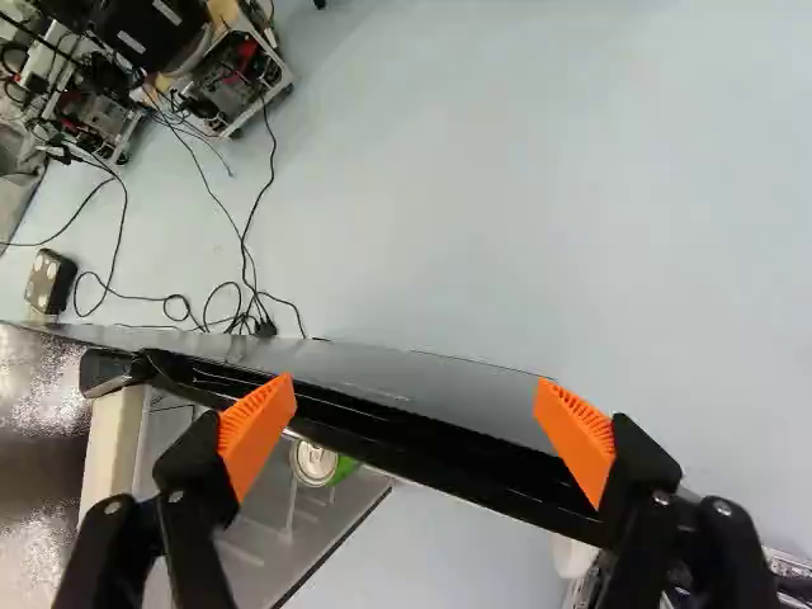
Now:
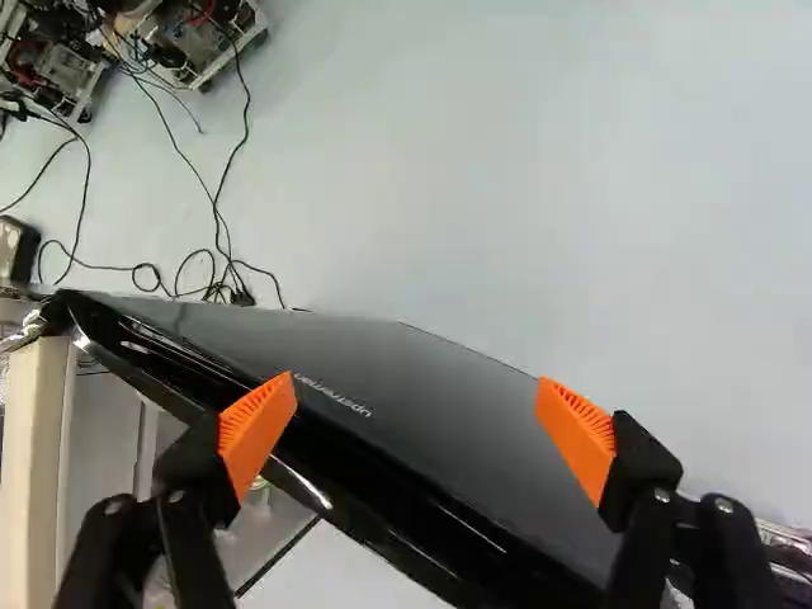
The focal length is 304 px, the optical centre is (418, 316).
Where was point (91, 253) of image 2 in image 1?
[126, 284]
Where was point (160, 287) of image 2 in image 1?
[189, 317]
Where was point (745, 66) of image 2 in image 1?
[738, 108]
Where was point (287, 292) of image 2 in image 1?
[307, 321]
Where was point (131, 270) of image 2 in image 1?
[162, 301]
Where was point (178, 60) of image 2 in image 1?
[211, 112]
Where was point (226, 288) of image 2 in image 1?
[251, 318]
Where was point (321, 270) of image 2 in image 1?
[340, 302]
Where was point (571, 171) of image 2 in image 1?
[574, 209]
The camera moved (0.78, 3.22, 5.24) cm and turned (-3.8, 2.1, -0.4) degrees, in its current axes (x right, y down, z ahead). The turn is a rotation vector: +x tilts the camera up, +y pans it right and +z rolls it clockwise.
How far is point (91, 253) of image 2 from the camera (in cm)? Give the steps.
Same point in image 1: (126, 284)
Lens distortion: too large to triangulate
Depth ≈ 149.3 cm
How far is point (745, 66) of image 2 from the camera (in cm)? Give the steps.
Same point in image 1: (738, 108)
Lens distortion: too large to triangulate
Depth ≈ 76.9 cm
